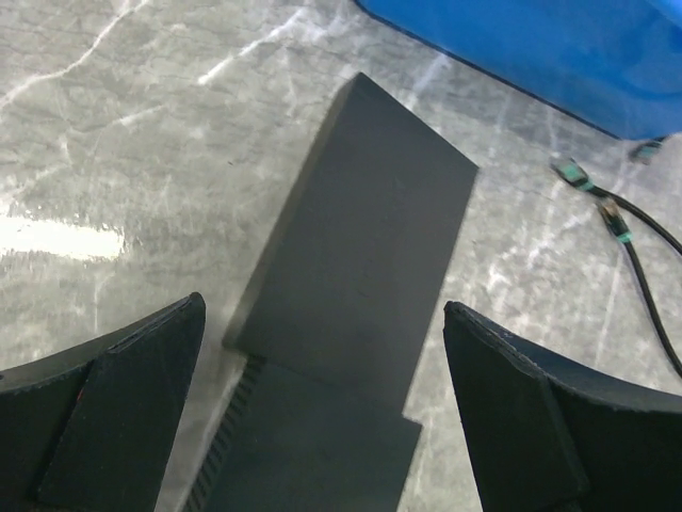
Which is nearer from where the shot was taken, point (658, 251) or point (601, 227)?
point (601, 227)

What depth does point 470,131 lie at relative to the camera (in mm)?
301

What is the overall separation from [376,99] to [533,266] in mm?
184

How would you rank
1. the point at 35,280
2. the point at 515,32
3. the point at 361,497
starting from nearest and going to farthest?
the point at 35,280 < the point at 361,497 < the point at 515,32

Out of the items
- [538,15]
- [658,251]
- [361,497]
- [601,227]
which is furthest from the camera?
[658,251]

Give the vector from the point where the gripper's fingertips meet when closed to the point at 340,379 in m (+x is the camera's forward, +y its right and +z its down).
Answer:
(0.054, 0.006, 0.041)

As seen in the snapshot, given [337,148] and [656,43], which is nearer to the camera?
[337,148]

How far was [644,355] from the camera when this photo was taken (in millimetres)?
389

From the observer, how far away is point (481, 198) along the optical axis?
0.982 feet

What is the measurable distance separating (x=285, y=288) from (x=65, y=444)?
0.403 ft

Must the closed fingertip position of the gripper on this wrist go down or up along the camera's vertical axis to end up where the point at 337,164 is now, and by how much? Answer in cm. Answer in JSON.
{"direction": "up", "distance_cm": 6.6}

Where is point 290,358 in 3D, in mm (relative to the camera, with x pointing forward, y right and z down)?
(192, -23, 46)

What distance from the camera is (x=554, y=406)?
73 mm

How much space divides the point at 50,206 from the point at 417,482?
243 mm

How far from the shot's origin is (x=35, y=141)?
0.17 metres

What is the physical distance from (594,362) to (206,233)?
1.086ft

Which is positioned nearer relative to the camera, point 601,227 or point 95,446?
point 95,446

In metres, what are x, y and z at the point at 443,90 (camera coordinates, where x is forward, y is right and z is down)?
(0.291, 0.073, -0.118)

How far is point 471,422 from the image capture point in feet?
0.39

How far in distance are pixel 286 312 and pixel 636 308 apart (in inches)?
14.36

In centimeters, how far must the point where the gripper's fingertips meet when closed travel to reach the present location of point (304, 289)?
5.0

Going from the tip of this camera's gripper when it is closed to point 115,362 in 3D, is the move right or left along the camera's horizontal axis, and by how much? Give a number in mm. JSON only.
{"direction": "left", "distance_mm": 44}

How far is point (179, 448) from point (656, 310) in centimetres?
42.8

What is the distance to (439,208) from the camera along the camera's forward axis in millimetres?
245

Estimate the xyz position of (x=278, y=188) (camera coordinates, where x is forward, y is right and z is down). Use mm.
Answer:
(224, -33, -38)

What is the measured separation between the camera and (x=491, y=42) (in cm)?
26.9

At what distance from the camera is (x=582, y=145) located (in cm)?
37.0
